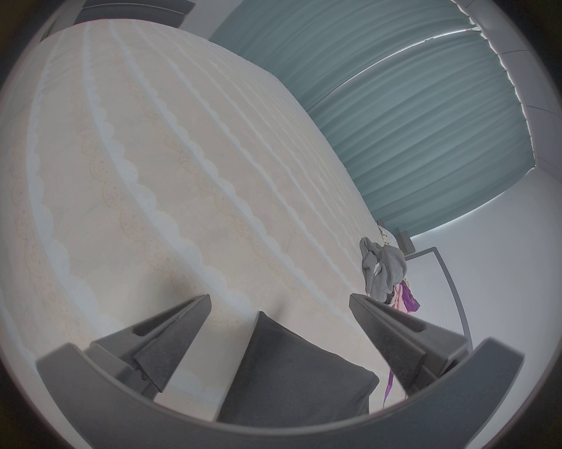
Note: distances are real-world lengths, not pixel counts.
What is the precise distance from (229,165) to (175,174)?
0.229 ft

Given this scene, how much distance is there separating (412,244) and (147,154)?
6.250 ft

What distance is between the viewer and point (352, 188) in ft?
2.83

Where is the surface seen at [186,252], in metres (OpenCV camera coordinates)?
(-0.072, 0.021, 0.105)

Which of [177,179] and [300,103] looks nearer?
[177,179]

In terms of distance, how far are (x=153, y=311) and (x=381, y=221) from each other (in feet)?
6.02

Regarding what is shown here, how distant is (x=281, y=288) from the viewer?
16.0 cm

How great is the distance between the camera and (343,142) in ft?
4.01

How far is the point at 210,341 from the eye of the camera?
0.09 m

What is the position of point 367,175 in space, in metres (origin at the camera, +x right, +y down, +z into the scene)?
(0.827, -0.475, 1.287)

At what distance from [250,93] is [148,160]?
37.5 centimetres

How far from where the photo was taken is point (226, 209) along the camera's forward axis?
0.484 ft

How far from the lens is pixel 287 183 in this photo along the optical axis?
10.21 inches

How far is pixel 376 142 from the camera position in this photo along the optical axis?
110.2 cm

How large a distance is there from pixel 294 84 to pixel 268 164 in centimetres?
147.1

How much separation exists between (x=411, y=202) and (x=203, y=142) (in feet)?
5.79

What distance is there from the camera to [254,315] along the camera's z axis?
0.409 feet

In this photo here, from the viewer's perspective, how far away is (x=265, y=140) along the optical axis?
0.27 meters

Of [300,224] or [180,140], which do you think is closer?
[180,140]

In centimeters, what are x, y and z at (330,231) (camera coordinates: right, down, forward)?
(10.7, 1.4, 31.6)

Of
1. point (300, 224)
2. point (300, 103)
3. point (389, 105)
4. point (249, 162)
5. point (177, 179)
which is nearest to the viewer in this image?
point (177, 179)

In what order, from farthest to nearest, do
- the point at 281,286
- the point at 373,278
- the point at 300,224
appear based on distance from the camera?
the point at 373,278 → the point at 300,224 → the point at 281,286

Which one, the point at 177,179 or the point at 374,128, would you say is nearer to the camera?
the point at 177,179
